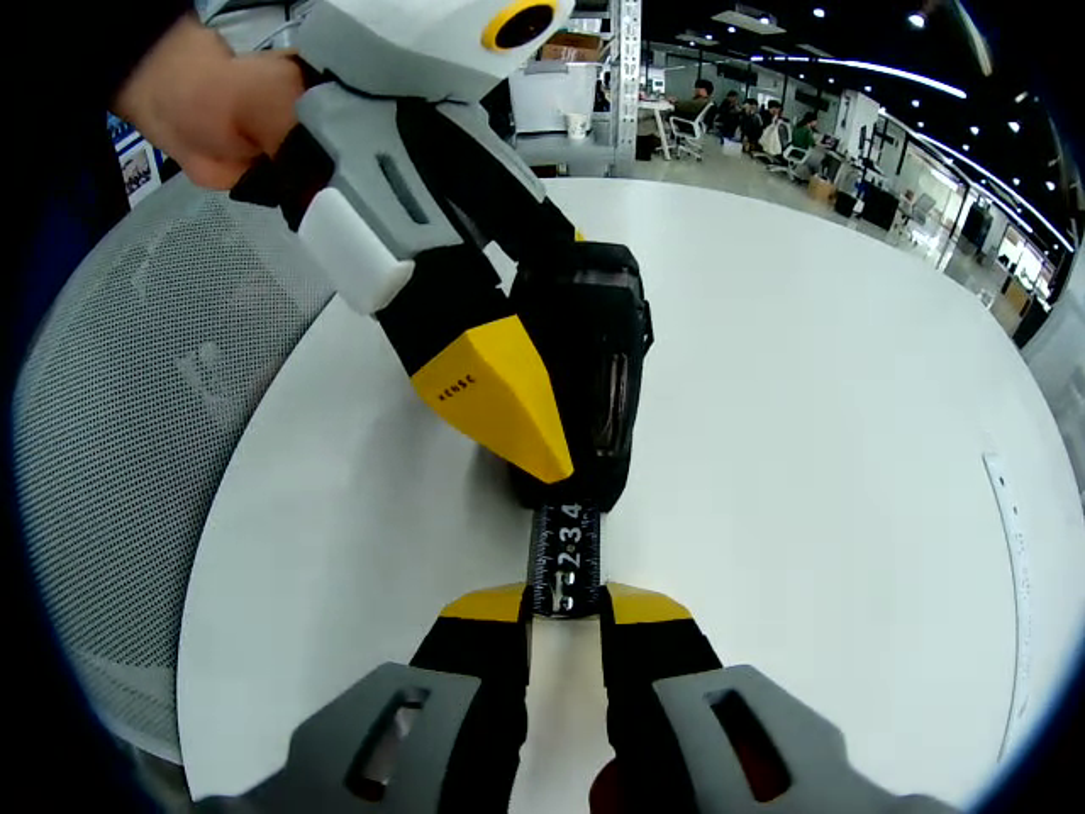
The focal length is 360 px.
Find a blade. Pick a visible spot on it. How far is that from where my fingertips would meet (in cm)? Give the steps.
Where the fingertips would meet: at (566, 580), depth ≈ 12.5 cm
Blade: at (568, 546), depth ≈ 11.7 cm
Forward = object depth − fingertip depth = 11.7 − 12.5 = -0.8 cm
Right of the fingertips ≈ 0.0 cm
Down from the fingertips ≈ -1.7 cm
Straight-line distance = √(forward² + right² + down²) = √((-0.8)² + 0.0² + (-1.7)²) = 1.9 cm
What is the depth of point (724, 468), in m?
0.154
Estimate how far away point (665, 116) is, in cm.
303.4
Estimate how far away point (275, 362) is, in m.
0.230
